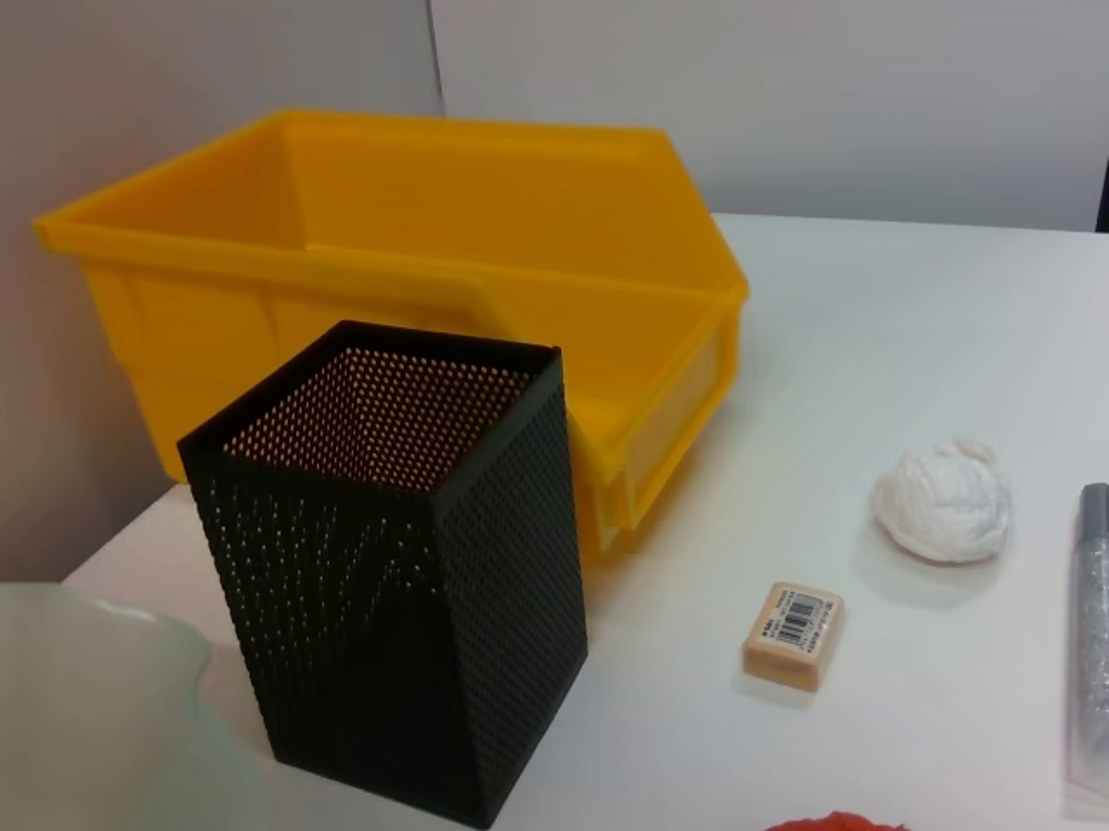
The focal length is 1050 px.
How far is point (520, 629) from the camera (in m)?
0.278
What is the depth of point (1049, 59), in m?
0.596
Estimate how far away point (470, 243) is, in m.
0.450
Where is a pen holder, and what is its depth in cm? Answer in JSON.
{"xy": [399, 570], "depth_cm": 24.0}
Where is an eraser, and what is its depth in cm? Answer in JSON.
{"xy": [792, 634], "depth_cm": 31.5}
